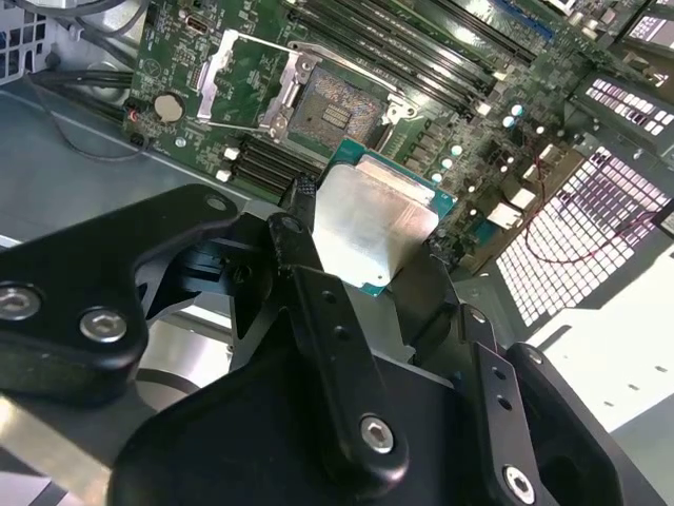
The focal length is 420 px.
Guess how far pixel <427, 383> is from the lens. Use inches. About 3.5 inches from the camera.
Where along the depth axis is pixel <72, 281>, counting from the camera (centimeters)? 6.5 centimeters from the camera.
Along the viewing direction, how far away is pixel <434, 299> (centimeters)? I'd say 12.9 centimeters.
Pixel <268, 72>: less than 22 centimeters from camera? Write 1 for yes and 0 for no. 0
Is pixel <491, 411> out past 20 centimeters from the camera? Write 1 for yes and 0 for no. 0
